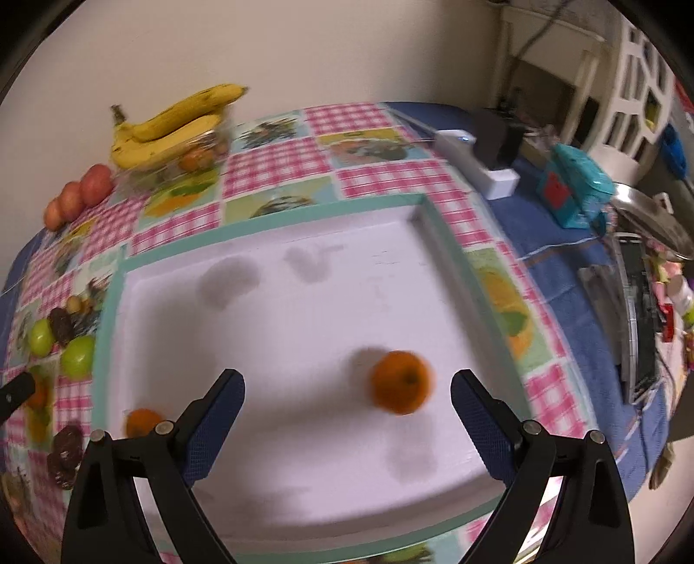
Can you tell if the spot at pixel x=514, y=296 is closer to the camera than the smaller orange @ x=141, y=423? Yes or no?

no

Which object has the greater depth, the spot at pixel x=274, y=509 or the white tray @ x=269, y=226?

It would be the white tray @ x=269, y=226.

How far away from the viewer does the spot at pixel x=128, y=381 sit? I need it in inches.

Estimated at 6.2 in.

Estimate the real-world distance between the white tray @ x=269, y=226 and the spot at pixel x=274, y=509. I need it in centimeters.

roughly 20.7 cm

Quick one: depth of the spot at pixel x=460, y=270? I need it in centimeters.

I'd estimate 18.2 cm.

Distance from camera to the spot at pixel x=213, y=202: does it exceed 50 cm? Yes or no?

no

